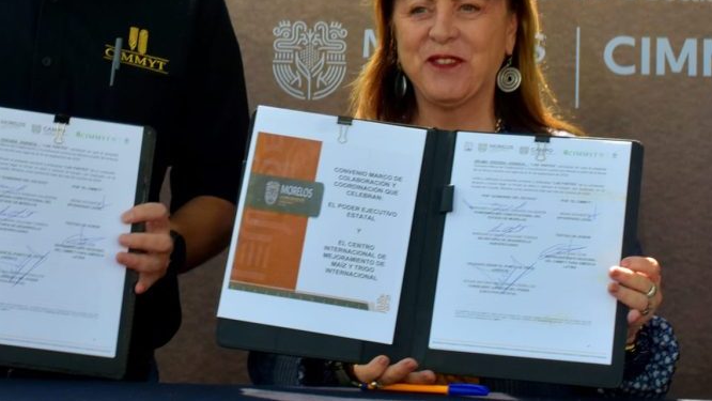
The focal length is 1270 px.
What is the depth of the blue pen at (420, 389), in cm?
197.9
